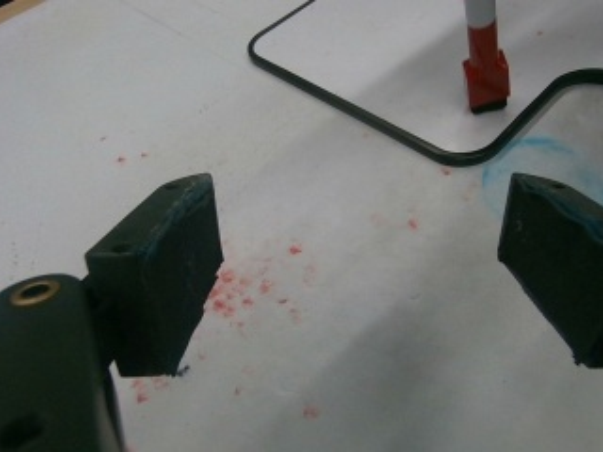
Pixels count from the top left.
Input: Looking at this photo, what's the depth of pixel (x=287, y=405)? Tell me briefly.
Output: The camera is 0.126 metres from pixel (x=287, y=405).
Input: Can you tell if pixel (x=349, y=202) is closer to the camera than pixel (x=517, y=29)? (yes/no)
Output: Yes
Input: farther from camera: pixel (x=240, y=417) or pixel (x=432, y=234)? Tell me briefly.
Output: The farther one is pixel (x=432, y=234).
